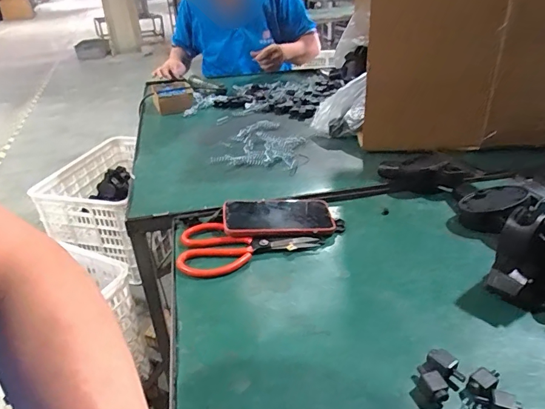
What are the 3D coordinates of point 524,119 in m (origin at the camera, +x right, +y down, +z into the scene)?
(0.493, -0.166, 0.801)

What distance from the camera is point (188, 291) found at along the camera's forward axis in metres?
0.500

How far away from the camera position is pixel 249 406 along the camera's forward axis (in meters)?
0.371

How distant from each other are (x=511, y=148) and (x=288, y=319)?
0.628m

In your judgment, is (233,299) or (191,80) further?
(191,80)

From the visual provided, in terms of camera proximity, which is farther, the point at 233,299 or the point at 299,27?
the point at 299,27

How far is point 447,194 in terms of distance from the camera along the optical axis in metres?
0.667

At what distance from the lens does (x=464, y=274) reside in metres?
0.512

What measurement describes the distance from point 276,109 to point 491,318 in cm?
79.9

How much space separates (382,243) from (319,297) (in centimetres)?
14.4

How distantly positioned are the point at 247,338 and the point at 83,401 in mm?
228

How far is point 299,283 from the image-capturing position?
0.514 metres

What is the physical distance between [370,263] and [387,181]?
0.217m

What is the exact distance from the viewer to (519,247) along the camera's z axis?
17.98 inches

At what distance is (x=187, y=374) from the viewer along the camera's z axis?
1.321ft

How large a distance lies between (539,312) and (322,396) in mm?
271

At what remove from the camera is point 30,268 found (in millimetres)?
245

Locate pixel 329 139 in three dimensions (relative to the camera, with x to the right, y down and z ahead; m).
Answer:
(0.128, -0.145, 0.919)

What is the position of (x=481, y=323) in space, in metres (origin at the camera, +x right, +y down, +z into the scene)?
(0.231, 0.131, 0.447)

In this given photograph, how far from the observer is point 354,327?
45.0 centimetres

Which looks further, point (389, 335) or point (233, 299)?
point (233, 299)

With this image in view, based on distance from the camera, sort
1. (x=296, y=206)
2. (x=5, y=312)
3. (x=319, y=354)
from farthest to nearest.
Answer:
(x=296, y=206) > (x=319, y=354) > (x=5, y=312)

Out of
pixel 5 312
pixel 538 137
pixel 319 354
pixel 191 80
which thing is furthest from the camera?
pixel 191 80
